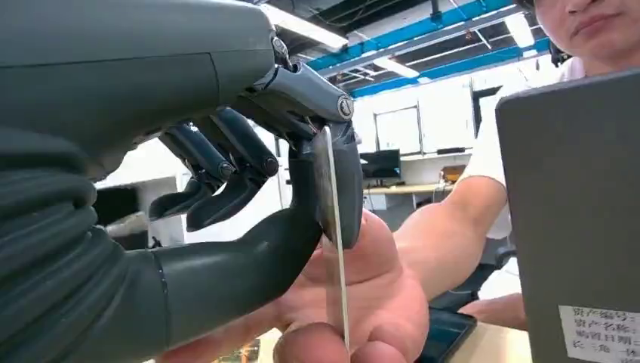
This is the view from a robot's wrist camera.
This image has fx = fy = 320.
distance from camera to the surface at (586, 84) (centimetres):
10.6
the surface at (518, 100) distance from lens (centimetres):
11.8
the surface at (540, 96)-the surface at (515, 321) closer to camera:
surface at (540, 96)
